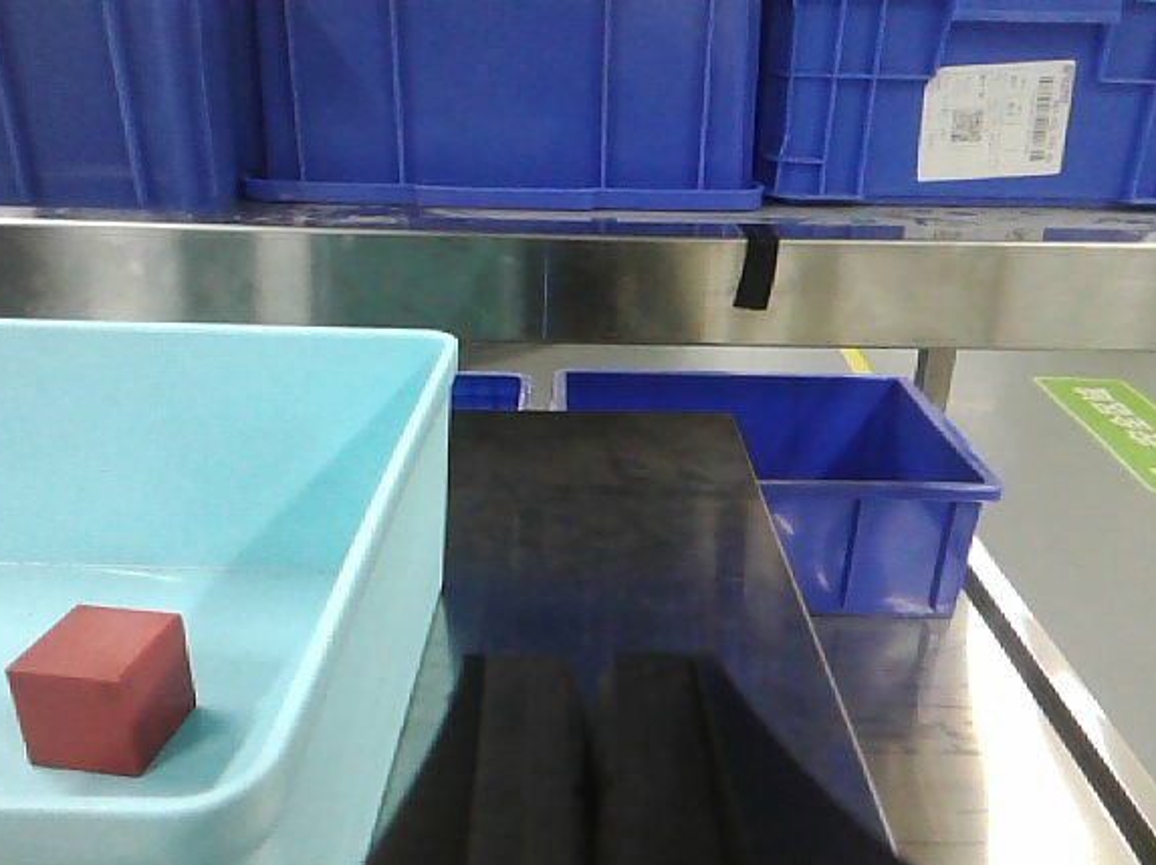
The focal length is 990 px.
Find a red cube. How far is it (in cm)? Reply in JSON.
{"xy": [101, 690], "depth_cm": 27.7}
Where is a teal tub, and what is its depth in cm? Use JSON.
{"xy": [376, 587], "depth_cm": 23.1}
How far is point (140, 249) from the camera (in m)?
0.505
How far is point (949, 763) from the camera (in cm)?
102.7
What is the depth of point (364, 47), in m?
0.641
